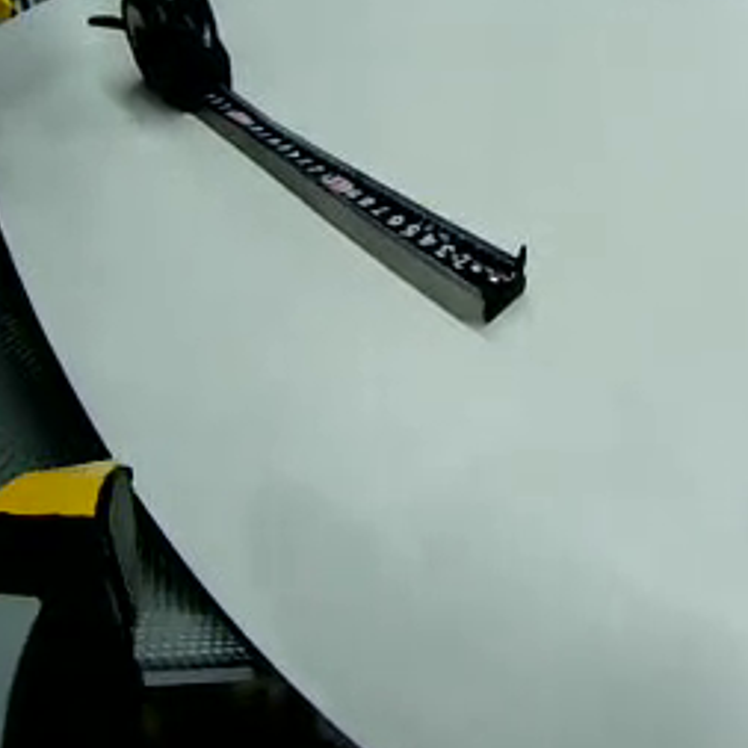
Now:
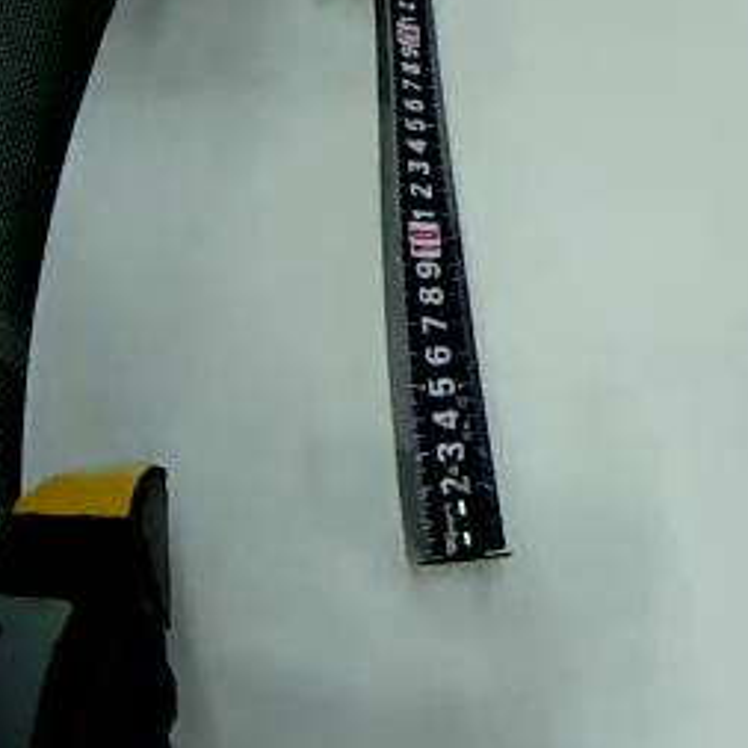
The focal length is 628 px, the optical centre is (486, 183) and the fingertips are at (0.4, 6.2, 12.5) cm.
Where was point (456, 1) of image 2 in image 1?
[263, 97]
